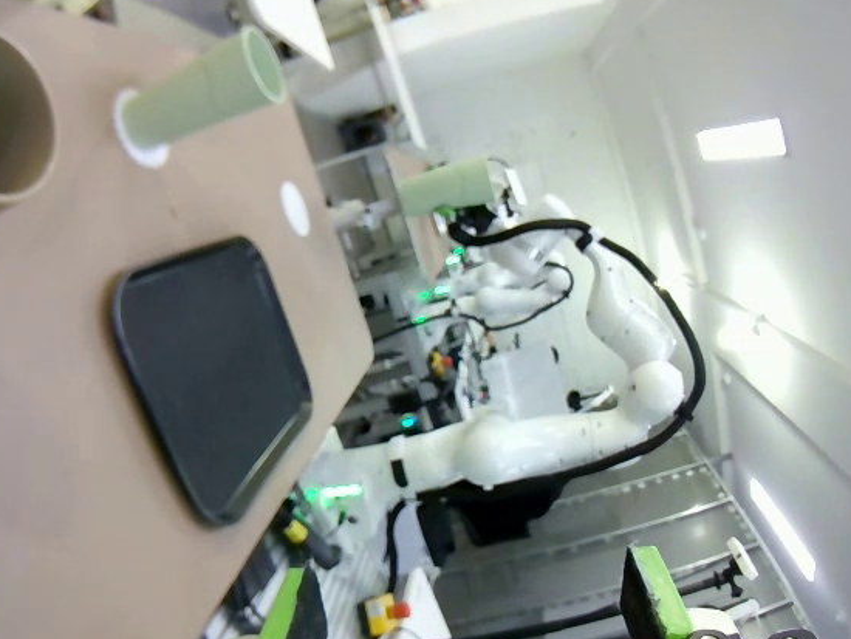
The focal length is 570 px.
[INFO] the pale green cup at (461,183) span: 16.5 cm
